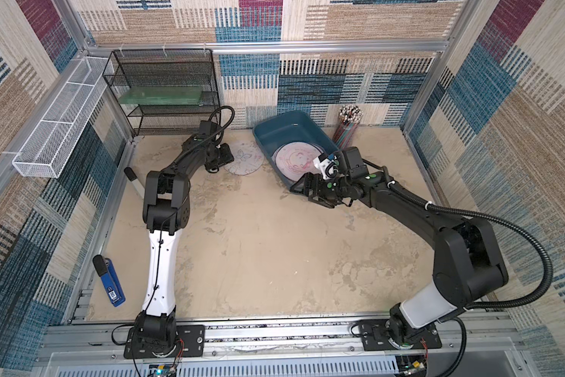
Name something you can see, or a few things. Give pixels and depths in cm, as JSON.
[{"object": "green board on shelf", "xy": [137, 95], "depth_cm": 99.7}, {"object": "blue handheld device", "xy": [104, 266], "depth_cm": 83.7}, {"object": "cup of colored pencils", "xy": [350, 115], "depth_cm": 102.9}]
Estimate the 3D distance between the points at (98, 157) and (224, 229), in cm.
52.4
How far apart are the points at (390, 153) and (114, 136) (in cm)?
110.9
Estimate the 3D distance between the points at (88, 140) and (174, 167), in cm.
48.0
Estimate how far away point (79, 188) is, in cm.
92.6
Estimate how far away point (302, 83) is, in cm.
111.4
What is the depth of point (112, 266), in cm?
88.3
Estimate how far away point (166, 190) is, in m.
0.69
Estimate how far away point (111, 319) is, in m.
0.79
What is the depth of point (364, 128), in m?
1.26
